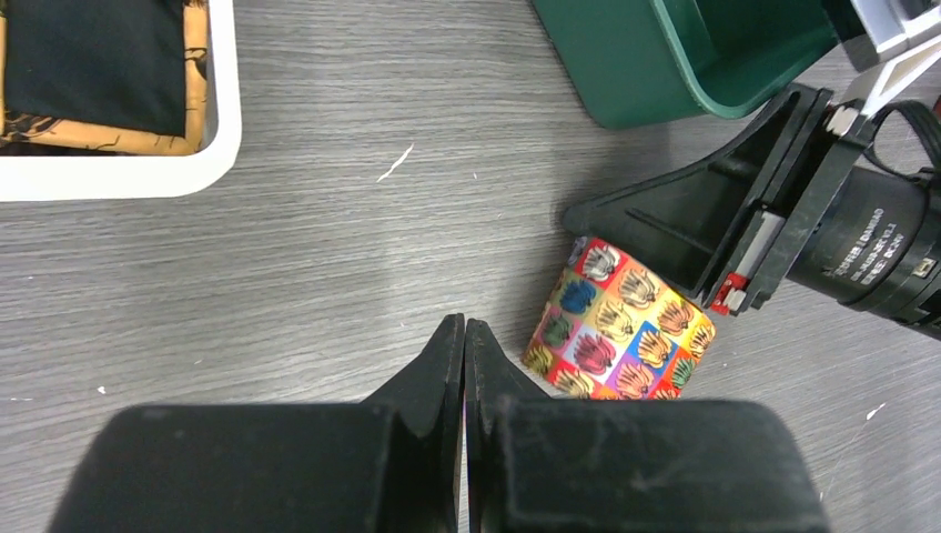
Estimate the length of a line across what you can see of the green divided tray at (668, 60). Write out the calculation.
Physical span: about 11.7 cm
Edge pixels: (564, 64), (810, 64)
Span in pixels = 810 - 564 = 246 px
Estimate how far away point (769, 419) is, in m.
0.034
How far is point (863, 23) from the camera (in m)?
0.183
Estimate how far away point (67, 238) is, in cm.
19.0
